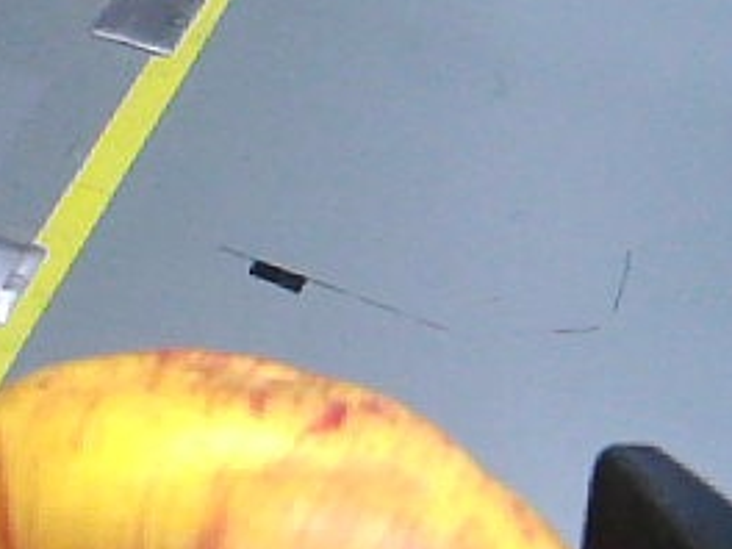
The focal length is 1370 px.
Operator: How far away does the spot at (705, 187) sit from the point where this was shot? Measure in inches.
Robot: I'd say 62.2 inches.
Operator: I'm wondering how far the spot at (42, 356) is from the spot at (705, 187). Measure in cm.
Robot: About 75.4 centimeters, straight-line.
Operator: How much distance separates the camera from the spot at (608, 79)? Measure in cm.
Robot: Maybe 167.2 centimeters.
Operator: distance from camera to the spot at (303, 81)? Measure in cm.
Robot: The camera is 166.1 centimeters from the spot at (303, 81).
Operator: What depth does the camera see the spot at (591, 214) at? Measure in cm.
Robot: Somewhere near 155.3 centimeters.
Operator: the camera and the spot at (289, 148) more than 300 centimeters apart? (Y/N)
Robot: N
